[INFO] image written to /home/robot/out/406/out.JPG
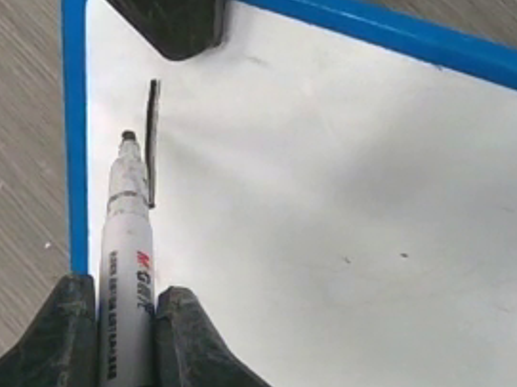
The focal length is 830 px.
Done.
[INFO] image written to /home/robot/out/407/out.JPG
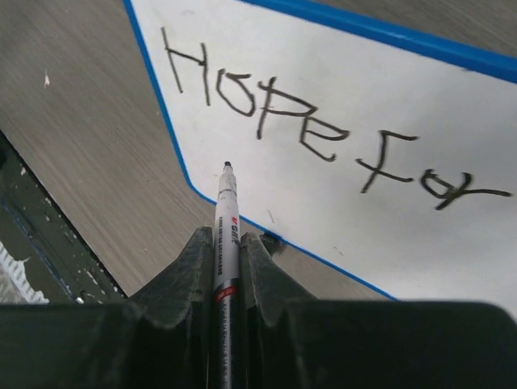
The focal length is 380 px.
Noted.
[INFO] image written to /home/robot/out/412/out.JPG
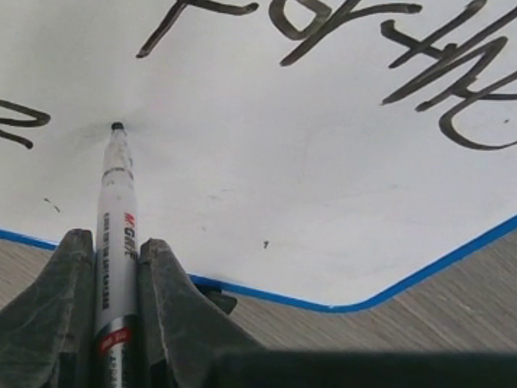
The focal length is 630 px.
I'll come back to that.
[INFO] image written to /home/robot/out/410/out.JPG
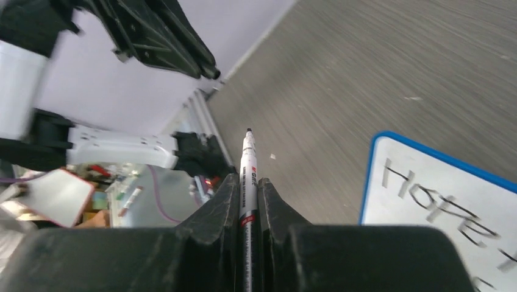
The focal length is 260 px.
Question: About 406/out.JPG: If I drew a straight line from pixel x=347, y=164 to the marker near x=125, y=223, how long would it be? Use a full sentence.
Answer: Between pixel x=347, y=164 and the marker near x=125, y=223, the distance is 0.055 metres.

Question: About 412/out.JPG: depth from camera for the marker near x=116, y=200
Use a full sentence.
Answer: The marker near x=116, y=200 is at a depth of 0.149 metres.

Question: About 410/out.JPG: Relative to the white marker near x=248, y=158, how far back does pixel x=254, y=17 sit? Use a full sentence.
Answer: Pixel x=254, y=17 is farther from the camera than the white marker near x=248, y=158 by 0.612 metres.

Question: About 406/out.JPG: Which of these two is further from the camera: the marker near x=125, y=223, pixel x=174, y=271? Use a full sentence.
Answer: Between the marker near x=125, y=223 and pixel x=174, y=271, the more distant from the lens is pixel x=174, y=271.

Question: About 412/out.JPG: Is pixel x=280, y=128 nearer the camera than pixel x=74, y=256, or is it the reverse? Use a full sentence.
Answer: The nearer to the camera, of pixel x=280, y=128 and pixel x=74, y=256, is pixel x=74, y=256.

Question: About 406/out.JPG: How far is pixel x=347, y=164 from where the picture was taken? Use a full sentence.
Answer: The z-distance from the camera to pixel x=347, y=164 is 0.187 metres.

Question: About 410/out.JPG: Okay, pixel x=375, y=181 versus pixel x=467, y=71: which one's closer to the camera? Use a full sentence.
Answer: Weighing pixel x=375, y=181 against pixel x=467, y=71 for camera distance, the nearer is pixel x=375, y=181.

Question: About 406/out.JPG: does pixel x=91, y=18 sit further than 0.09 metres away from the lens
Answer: yes

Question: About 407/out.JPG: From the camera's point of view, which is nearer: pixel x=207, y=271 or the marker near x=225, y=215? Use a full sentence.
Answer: Between pixel x=207, y=271 and the marker near x=225, y=215, the one that comes first in depth is pixel x=207, y=271.

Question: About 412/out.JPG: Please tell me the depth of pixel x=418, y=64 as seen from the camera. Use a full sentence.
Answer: The estimated depth of pixel x=418, y=64 from the camera is 0.169 metres.

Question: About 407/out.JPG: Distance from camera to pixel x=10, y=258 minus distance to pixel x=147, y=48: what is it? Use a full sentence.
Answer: Pixel x=10, y=258 sits deeper in the scene than pixel x=147, y=48, by 0.256 metres.

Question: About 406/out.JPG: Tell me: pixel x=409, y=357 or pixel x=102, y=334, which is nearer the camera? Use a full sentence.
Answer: When pixel x=409, y=357 and pixel x=102, y=334 are compared by distance to the camera, the closer is pixel x=102, y=334.

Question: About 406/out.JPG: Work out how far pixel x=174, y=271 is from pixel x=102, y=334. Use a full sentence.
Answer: Pixel x=174, y=271 and pixel x=102, y=334 are 0.102 metres apart.

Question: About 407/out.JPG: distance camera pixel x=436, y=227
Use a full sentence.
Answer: The camera sees pixel x=436, y=227 at a depth of 0.203 metres.

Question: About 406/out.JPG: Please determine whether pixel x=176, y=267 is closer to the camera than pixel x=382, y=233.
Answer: no

